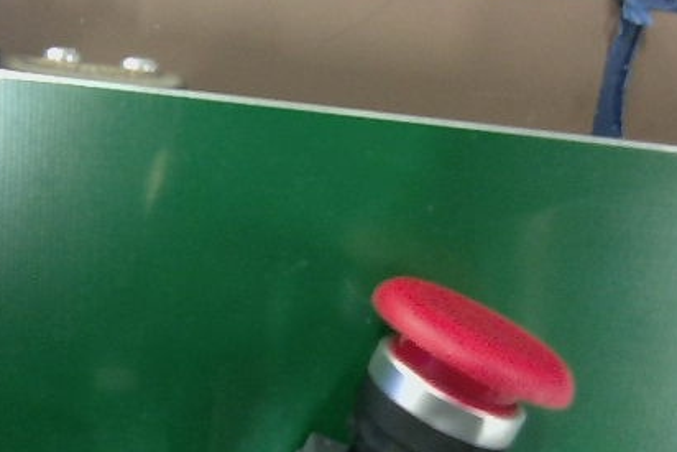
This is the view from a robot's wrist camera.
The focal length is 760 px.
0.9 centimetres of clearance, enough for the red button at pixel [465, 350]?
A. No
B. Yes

A

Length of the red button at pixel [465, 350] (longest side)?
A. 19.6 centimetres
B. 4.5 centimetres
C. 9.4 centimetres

B

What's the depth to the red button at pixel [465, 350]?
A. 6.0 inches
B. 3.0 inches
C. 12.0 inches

A

